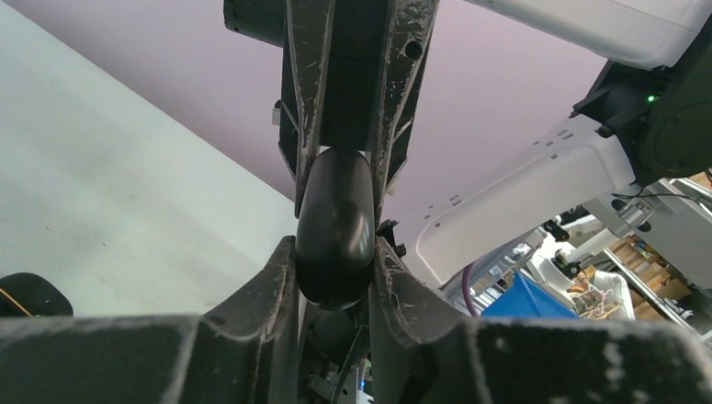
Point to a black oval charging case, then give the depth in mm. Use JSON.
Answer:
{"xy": [335, 229], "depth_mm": 114}

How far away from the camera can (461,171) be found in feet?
2.19

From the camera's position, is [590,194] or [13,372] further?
[590,194]

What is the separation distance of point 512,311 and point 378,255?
2.279ft

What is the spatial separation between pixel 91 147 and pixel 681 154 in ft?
1.81

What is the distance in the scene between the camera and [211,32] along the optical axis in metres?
0.58

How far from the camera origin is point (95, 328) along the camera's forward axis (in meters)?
0.03

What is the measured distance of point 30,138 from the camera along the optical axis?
38.1cm

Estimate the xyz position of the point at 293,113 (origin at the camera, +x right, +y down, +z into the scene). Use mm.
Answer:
(-31, -44, 196)

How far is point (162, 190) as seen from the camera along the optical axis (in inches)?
17.87

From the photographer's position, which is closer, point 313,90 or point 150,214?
point 313,90

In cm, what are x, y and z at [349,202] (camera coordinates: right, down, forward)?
(-0.2, 0.0, 12.3)

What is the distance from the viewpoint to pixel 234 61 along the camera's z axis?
597 mm

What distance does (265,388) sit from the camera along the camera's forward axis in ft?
0.20

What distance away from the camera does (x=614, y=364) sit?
0.107 ft

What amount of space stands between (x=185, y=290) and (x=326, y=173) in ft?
0.97

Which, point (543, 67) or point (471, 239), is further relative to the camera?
point (543, 67)

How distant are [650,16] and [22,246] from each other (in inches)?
19.03
